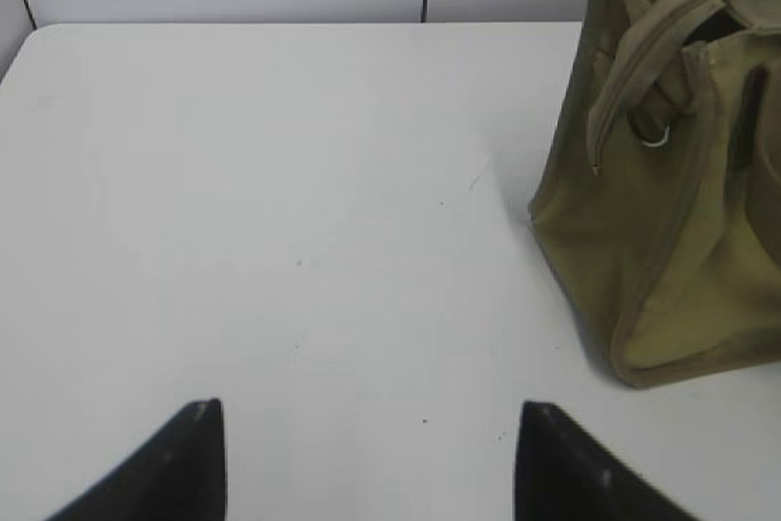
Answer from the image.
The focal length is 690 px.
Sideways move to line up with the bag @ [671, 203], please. 15.3 cm right
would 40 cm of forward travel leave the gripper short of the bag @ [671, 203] no
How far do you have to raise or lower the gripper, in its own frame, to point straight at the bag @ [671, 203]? 2.4 cm down
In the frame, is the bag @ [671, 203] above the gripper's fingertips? yes
